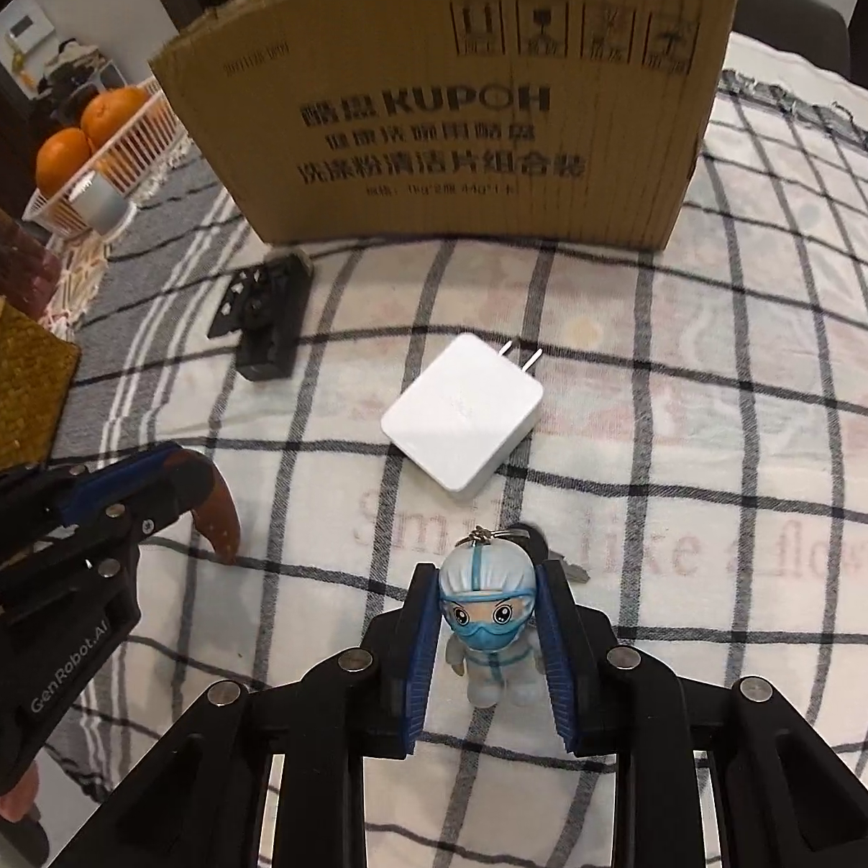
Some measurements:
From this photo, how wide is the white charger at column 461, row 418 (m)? around 0.053 m
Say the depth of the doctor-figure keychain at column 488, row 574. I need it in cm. around 10.9 cm
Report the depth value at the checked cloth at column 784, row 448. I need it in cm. around 17.1 cm
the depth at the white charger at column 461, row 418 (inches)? around 6.5 in
